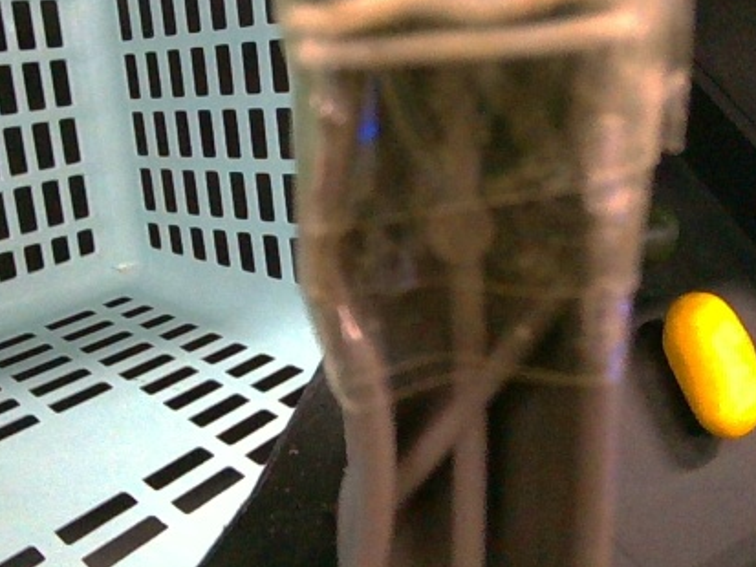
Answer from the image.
[request] Is the yellow mango's width bigger than 17 centimetres?
[reply] no
[request] Need to know how long the yellow mango is before moving on. [cm] Roughly is fine.
[reply] roughly 13 centimetres
